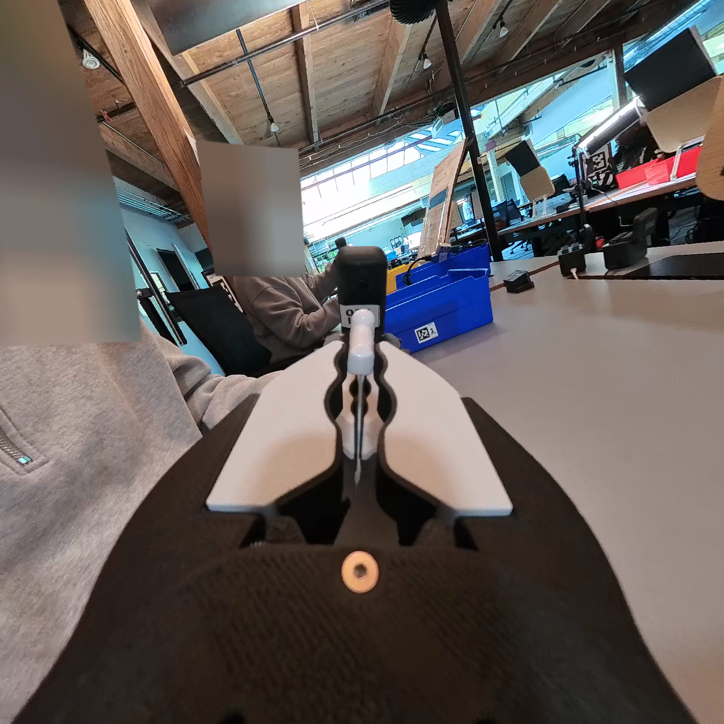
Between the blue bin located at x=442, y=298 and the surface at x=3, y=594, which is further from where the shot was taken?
the blue bin located at x=442, y=298
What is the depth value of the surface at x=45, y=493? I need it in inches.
8.8 inches
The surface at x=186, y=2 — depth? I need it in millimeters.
1665 millimeters
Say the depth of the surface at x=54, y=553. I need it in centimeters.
21.8 centimeters
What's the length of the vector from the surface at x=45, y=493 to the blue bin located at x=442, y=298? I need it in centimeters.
55.4 centimeters
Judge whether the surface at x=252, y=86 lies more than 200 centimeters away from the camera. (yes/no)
yes
